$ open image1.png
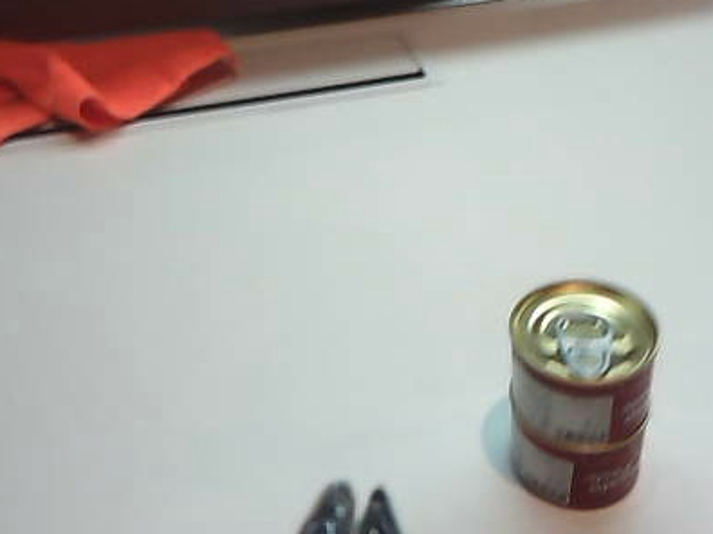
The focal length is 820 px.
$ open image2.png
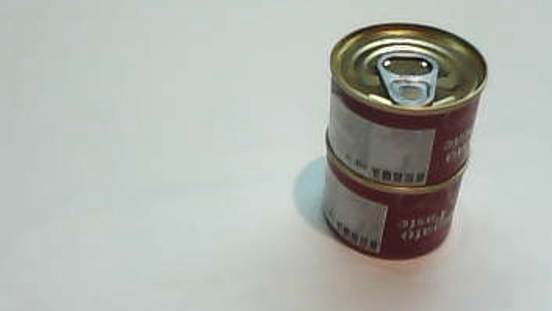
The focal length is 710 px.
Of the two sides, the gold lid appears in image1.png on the right.
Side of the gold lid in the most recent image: right.
